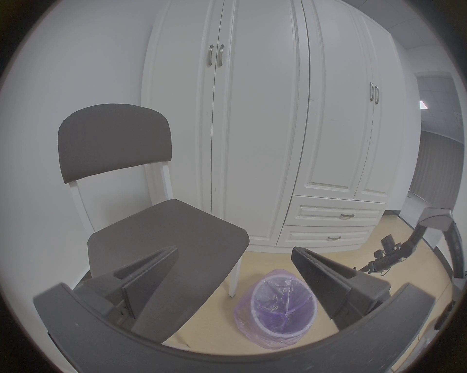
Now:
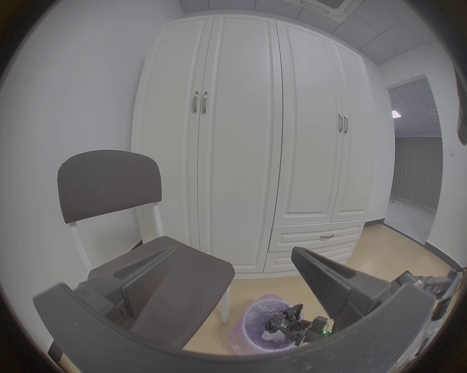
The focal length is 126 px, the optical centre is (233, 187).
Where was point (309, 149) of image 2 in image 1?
[339, 114]
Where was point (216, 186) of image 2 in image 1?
[233, 146]
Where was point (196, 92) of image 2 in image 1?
[211, 46]
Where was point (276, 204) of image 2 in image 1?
[298, 171]
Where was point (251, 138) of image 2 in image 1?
[274, 94]
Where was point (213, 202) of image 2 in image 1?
[229, 165]
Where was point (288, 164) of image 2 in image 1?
[314, 126]
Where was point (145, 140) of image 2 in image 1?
[155, 99]
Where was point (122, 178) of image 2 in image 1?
[128, 133]
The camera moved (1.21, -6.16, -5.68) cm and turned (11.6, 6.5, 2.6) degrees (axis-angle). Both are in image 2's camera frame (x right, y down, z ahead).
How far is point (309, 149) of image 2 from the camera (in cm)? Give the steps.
Match in image 1: (339, 114)
Lens distortion: too large to triangulate
Depth: about 57.4 cm
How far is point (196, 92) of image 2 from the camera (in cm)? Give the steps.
Match in image 1: (211, 46)
Lens distortion: too large to triangulate
Depth: about 50.9 cm
